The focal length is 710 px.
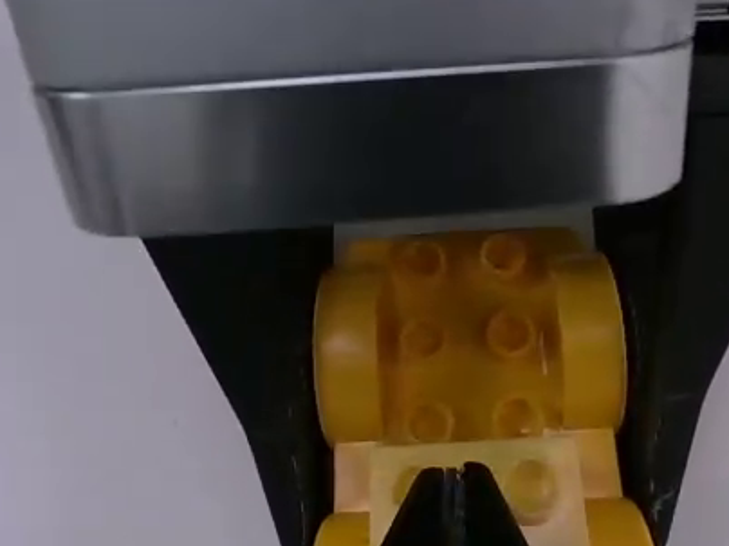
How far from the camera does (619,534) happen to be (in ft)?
0.34

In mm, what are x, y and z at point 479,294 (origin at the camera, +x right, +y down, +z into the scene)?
(19, 4, 115)

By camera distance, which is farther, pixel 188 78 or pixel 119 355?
pixel 119 355

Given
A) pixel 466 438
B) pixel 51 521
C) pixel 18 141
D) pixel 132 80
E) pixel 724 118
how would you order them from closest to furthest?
pixel 132 80
pixel 724 118
pixel 466 438
pixel 51 521
pixel 18 141

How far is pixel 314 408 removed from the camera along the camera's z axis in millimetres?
123

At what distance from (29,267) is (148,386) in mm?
47

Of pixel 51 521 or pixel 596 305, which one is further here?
pixel 51 521

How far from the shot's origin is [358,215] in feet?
0.23

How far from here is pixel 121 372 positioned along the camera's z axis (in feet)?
0.55

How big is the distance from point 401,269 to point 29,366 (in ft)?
0.33

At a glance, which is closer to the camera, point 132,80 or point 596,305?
point 132,80

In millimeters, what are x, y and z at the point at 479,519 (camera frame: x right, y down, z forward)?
(12, 26, 75)

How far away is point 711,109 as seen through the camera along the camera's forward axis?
92 mm

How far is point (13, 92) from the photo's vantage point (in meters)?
0.21

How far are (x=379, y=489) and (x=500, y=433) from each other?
2.1 centimetres

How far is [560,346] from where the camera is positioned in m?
0.11

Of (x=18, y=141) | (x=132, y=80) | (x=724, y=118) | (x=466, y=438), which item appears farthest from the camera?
(x=18, y=141)

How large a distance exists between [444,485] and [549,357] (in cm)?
3.7

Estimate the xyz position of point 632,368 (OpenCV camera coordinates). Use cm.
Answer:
(4.6, 1.6, 11.7)

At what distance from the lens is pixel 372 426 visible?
0.12 metres

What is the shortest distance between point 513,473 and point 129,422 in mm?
92

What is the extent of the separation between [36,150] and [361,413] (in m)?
0.14

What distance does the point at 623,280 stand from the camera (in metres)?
0.12
